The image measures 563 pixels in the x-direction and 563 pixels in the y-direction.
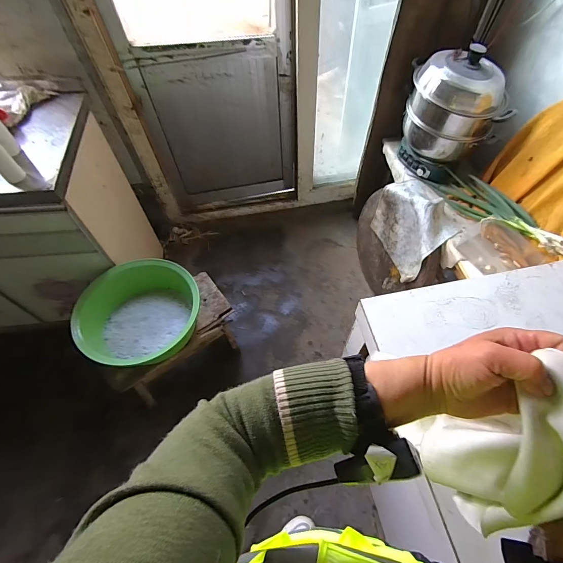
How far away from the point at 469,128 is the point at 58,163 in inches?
50.04

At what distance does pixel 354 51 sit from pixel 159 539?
185.0cm

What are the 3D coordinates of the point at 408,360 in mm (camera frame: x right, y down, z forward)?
(116, 72, 277)

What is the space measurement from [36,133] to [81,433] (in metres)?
1.084

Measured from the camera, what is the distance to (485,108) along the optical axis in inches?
42.12

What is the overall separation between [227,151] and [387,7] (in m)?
0.896

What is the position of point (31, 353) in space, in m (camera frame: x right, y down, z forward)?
(-0.968, 0.290, 1.371)

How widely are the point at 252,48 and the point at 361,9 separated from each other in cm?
56.4

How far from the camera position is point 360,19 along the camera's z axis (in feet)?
4.699

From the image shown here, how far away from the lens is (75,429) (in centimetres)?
134.7

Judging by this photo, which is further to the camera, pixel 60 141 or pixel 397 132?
pixel 397 132

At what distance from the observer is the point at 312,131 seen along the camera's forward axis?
143.0 cm

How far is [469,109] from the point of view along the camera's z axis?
107.9 cm

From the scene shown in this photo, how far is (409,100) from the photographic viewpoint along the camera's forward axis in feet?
3.945

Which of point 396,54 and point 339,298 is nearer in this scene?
point 396,54

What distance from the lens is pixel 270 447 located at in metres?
0.257

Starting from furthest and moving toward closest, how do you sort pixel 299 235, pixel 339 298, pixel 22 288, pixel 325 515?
pixel 299 235 → pixel 339 298 → pixel 22 288 → pixel 325 515

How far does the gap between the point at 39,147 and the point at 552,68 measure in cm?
153.8

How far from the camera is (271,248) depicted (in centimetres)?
177.3

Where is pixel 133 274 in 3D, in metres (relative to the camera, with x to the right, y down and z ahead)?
(-0.478, -0.016, 1.132)

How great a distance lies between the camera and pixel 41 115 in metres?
1.021

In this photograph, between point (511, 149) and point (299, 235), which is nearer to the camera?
point (511, 149)

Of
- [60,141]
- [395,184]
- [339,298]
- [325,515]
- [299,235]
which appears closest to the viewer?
[60,141]
